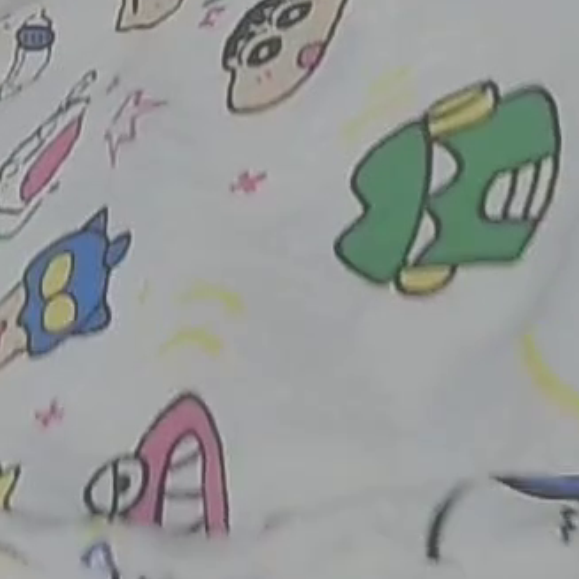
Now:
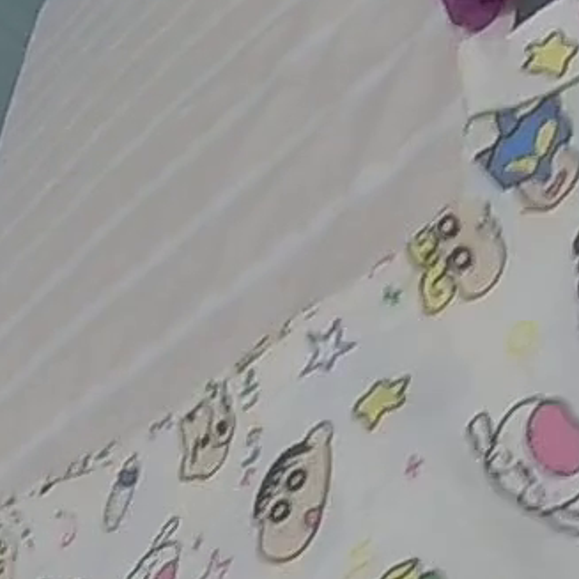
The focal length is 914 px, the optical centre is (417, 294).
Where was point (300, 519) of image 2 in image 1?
[293, 58]
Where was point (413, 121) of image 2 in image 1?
out of view
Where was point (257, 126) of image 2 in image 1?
out of view
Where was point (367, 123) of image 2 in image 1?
out of view
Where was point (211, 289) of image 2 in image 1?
out of view
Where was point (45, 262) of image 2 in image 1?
out of view
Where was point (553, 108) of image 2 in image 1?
out of view
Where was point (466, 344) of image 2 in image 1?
out of view
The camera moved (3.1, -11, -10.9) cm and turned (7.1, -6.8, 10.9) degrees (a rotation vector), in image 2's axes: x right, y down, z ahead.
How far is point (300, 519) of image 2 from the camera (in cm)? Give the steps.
In image 1: (293, 58)
Lens distortion: small
With the camera's turn undone = (293, 58) rotated by (-7.1, 6.8, -10.9) degrees = (373, 193)
Parallax in y = 193 − 519 = -326 px
Pixels from centre = 193 − 294 = -101 px
Depth = (focal length × move down − pixels from centre × move ahead) ÷ parallax = (914 × (-11) − (-101) × (-10.9)) ÷ (-326) = (-10054 − 1100.9) ÷ (-326) = -11154.9 ÷ (-326) = 34.2 cm
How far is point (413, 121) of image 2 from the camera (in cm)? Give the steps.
In image 1: out of view, so can't triangulate
Depth by eye ≈ 41.9 cm
